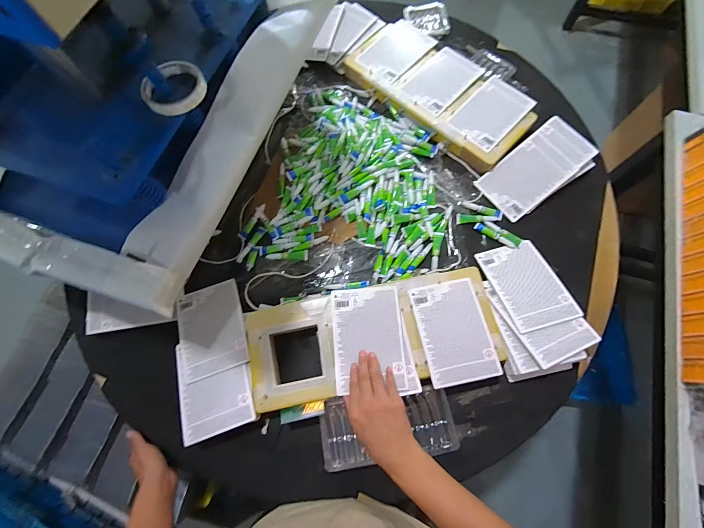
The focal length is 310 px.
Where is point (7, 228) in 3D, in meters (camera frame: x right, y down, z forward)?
(-0.519, -0.054, 0.469)

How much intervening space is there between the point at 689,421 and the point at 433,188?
0.579 metres

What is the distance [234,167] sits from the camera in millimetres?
511

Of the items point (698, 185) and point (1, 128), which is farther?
point (698, 185)

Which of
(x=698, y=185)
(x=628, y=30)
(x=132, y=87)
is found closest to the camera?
(x=132, y=87)

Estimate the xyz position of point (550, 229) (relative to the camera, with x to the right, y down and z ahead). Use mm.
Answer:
(400, -70, 628)

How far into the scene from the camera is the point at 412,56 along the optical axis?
726mm

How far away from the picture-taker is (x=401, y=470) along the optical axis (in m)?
0.396

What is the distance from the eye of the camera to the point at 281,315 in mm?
554

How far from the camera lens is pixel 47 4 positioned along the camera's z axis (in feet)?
0.798

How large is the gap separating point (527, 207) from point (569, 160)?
12.9 centimetres

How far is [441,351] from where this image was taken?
1.712 ft

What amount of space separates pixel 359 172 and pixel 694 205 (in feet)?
2.145

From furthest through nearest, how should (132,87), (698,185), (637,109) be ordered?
(637,109), (698,185), (132,87)

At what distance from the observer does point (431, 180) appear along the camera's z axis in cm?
65.9

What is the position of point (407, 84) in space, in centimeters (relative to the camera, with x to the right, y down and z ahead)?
(12.4, -40.4, 69.9)

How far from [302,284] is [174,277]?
0.223m

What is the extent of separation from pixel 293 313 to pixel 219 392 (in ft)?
0.577

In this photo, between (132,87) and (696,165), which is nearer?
(132,87)

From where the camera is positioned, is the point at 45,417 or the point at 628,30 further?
the point at 628,30

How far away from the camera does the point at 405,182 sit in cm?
64.9

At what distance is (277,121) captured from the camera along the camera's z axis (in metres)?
0.725

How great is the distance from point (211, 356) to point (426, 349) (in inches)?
14.72
